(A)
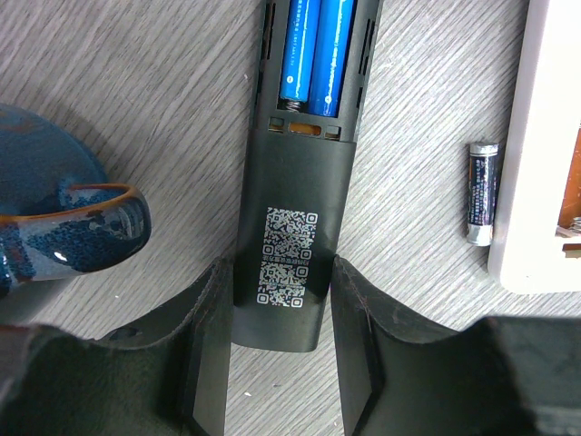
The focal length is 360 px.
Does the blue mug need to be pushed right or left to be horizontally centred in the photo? right
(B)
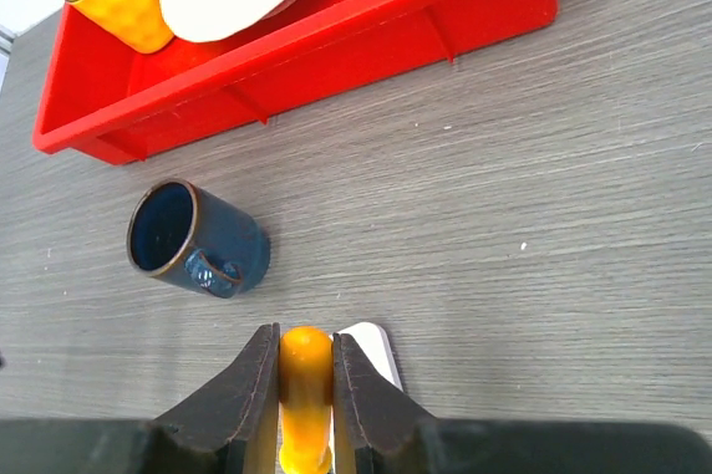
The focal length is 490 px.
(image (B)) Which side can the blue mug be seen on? left
